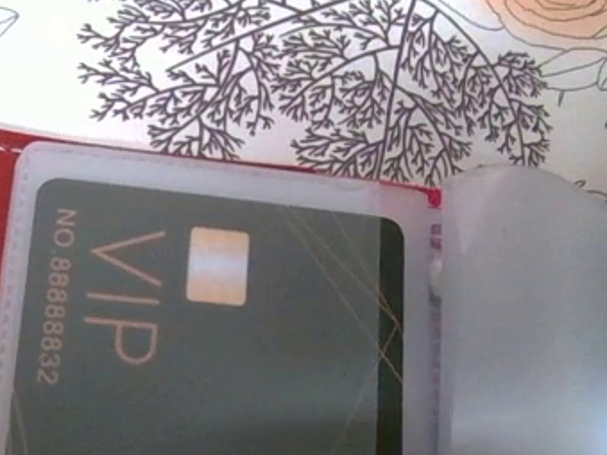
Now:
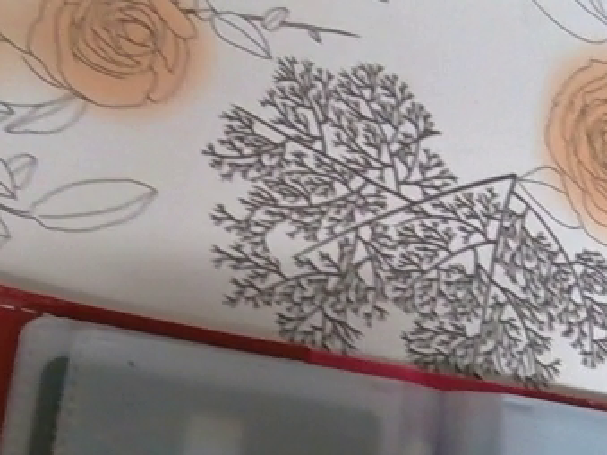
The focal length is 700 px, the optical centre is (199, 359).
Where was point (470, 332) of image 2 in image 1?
[371, 138]
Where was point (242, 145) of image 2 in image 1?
out of view
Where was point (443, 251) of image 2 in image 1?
[337, 58]
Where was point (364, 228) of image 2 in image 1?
[245, 39]
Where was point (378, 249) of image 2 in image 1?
[262, 59]
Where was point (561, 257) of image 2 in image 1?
[480, 59]
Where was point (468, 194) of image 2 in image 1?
[365, 1]
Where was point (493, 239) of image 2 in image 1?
[396, 44]
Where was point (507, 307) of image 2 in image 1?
[416, 112]
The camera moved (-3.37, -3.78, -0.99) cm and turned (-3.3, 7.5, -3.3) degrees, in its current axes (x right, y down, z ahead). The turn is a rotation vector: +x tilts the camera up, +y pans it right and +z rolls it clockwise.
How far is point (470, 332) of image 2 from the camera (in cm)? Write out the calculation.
In image 1: (371, 138)
Lens distortion: small
Without the rotation = (371, 138) rotated by (3.3, -7.5, 3.3) degrees = (292, 107)
Disparity in y = 107 - 332 = -225 px
Pixels from centre = 107 - 359 = -252 px
Depth = (focal length * move down - pixels from centre * move ahead) / disparity = (700 * (-3.78) - (-252) * (-0.99)) / (-225) = (-2646 - 249.48) / (-225) = -2895.48 / (-225) = 12.9 cm
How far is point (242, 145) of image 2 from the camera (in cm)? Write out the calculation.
In image 1: out of view, so can't triangulate
Estimated depth: about 12.2 cm
